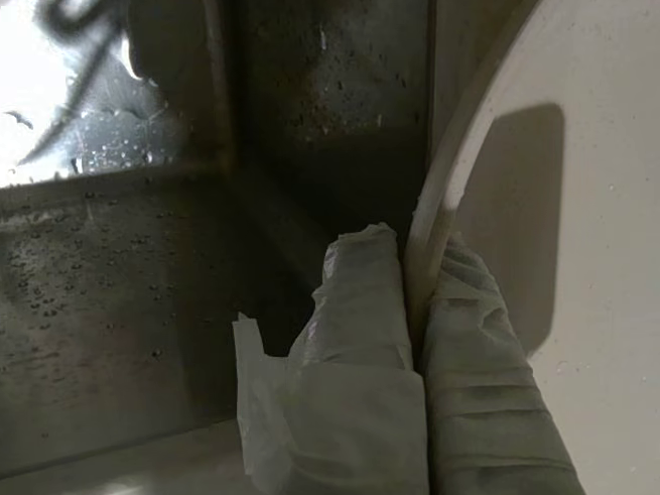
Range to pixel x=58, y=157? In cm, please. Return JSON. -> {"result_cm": 34.2}
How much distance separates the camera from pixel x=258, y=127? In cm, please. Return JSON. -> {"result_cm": 34.9}
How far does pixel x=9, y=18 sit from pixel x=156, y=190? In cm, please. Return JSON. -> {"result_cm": 10.5}
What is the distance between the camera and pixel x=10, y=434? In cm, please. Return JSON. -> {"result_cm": 19.4}
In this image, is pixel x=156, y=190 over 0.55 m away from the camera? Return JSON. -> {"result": false}
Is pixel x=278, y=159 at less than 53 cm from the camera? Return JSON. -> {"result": true}
